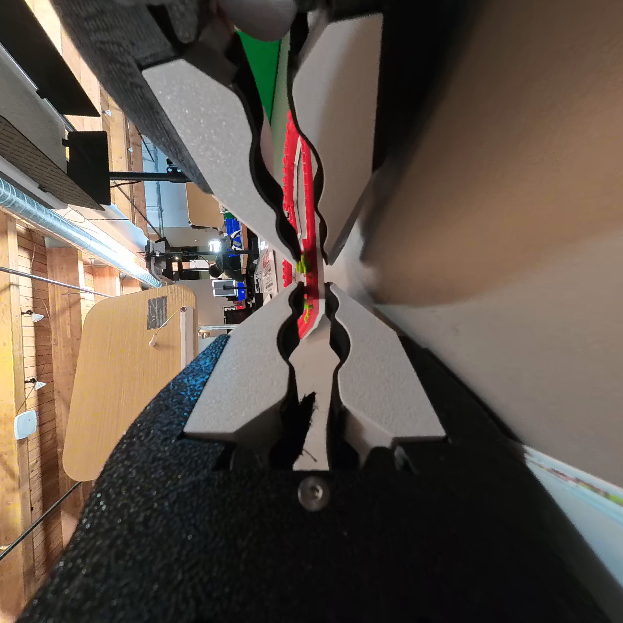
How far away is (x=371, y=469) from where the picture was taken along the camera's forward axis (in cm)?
5.6

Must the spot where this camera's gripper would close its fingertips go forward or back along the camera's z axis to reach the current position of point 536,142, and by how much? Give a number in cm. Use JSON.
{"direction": "back", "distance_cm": 9.5}

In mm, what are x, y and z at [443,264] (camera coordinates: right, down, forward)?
(43, -15, 85)

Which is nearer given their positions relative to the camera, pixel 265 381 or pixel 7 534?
pixel 265 381

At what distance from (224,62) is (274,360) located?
9.1 cm

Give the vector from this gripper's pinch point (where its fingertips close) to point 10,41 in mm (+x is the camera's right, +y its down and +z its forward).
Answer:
(-482, -418, 267)

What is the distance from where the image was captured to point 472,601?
0.125ft

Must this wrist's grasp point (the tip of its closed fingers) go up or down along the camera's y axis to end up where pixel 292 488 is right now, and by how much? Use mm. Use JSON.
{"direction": "down", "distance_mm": 49}

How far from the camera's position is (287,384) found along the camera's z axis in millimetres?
76

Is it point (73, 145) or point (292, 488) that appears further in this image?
point (73, 145)

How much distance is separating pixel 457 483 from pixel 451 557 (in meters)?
0.015

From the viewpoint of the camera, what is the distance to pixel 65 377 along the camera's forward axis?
376.6cm

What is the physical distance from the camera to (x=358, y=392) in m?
0.074

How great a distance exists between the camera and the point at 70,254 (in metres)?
3.912

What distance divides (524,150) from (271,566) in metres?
0.096

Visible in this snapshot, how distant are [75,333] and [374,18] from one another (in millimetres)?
5159

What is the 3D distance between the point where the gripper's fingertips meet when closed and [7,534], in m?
4.404

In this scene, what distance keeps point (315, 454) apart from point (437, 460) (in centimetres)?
23.6

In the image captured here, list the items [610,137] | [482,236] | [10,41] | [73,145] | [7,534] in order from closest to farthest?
[610,137], [482,236], [10,41], [73,145], [7,534]

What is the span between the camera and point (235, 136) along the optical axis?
86 mm

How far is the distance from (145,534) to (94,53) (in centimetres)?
11.3

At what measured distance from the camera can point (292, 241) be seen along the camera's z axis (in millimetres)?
132

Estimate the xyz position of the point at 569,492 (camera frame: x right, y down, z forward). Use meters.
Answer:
(0.054, 0.038, 0.055)

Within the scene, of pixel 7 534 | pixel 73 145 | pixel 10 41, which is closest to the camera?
pixel 10 41

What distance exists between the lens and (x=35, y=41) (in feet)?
1.397

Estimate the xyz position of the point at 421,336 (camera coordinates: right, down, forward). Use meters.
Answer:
(0.041, 0.009, 0.097)

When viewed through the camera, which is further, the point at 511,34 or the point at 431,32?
the point at 431,32
